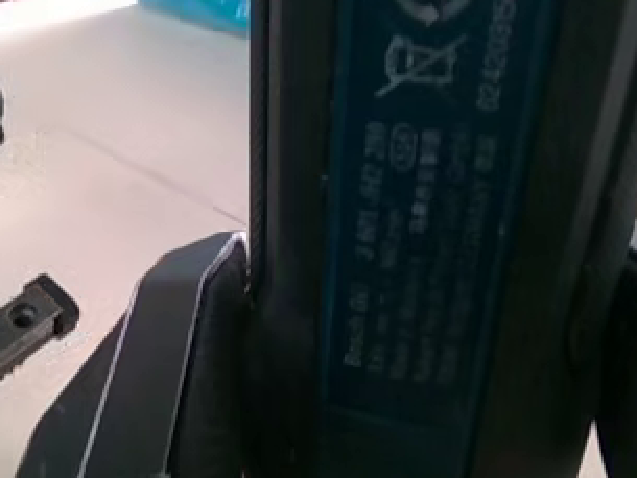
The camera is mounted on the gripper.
[request] For this image, is the camera closer to the spot at (59, 309) or not, when compared with the spot at (527, 456)?
[reply] no
[request] Can you estimate how far the spot at (533, 349) is from the spot at (612, 426)? Use a full sentence.
[reply] Measured in 3D, the distance from the spot at (612, 426) to the spot at (533, 349) is 16 mm.
[request] Find the distance between the spot at (496, 24) and the spot at (406, 324). Use a full sentence.
[reply] The distance separating the spot at (496, 24) and the spot at (406, 324) is roughly 26 mm.
[request] How far from the spot at (527, 456) is the spot at (439, 466)? Use a full sentence.
[reply] The Euclidean distance from the spot at (439, 466) to the spot at (527, 456) measures 8 mm.
[request] Tell me the distance between the camera and the spot at (496, 24). Tell me briefly.
[reply] The depth of the spot at (496, 24) is 58 mm.
